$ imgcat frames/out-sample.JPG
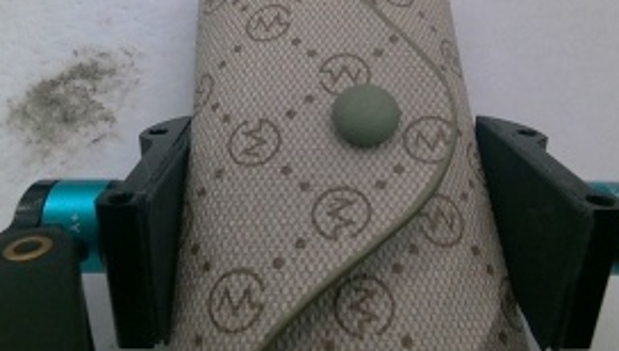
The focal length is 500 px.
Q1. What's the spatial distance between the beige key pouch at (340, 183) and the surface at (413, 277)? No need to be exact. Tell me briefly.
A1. Roughly 2 cm in a straight line.

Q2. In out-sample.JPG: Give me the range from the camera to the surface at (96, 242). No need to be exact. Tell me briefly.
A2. Maybe 8 cm.

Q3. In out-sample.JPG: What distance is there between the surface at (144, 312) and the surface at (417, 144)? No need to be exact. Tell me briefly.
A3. The distance is about 5 cm.

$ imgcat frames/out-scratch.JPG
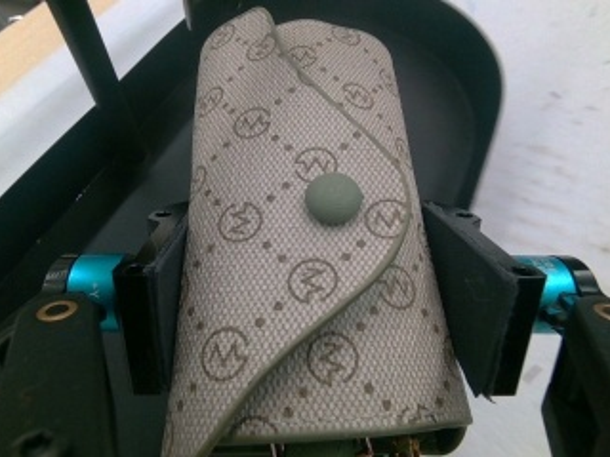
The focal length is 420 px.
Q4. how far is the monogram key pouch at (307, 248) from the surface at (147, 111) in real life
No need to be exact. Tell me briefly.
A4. That's roughly 15 cm.

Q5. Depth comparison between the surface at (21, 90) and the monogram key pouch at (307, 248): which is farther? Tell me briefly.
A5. It would be the surface at (21, 90).

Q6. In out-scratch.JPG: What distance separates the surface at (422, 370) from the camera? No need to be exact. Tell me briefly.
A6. Roughly 7 cm from the viewpoint.

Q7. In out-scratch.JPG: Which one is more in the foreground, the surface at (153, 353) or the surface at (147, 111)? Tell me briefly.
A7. The surface at (153, 353) sits closer.

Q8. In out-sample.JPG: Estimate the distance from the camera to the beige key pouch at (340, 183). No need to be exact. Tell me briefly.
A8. It's about 8 cm away.

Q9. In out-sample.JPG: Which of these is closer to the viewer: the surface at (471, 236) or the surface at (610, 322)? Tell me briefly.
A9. Should be the surface at (471, 236).

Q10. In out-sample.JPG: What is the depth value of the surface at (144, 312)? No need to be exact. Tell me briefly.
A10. Roughly 7 cm from the viewpoint.

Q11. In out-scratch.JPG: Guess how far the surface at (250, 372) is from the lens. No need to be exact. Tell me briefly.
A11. Somewhere near 7 cm.

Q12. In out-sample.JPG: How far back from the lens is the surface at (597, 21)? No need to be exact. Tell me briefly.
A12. Its depth is about 14 cm.

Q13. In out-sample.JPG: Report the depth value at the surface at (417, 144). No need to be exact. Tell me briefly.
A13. 8 cm.

